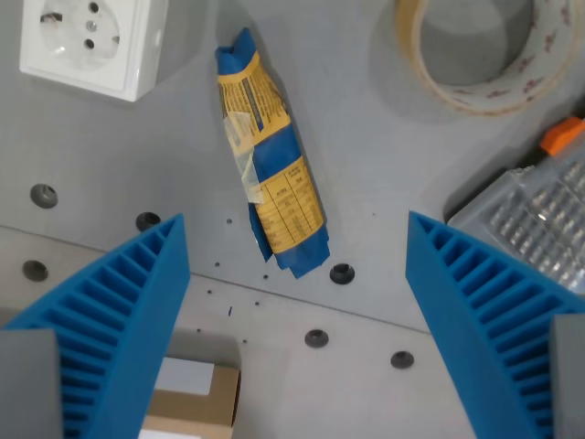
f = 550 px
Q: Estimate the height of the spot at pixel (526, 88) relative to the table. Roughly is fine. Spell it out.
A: Forty millimetres
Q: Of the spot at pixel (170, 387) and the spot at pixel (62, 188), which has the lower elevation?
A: The spot at pixel (62, 188)
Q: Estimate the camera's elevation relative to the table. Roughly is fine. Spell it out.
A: Three hundred forty-one millimetres
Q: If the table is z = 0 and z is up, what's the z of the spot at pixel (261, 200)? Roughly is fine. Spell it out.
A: Thirty-two millimetres
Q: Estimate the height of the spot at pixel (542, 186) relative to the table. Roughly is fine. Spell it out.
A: Nineteen millimetres
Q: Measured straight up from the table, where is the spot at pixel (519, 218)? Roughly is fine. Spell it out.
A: Twenty millimetres
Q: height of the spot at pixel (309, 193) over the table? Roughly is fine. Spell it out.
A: Nineteen millimetres
